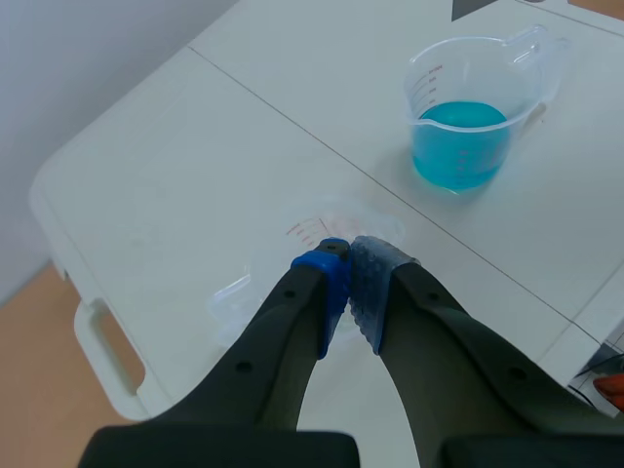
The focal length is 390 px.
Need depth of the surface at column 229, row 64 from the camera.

~17.9 in

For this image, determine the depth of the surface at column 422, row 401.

~3.5 in

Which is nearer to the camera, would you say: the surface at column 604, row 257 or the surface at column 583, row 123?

the surface at column 604, row 257

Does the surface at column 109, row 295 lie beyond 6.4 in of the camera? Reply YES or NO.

YES

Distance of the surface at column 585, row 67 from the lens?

~13.4 in

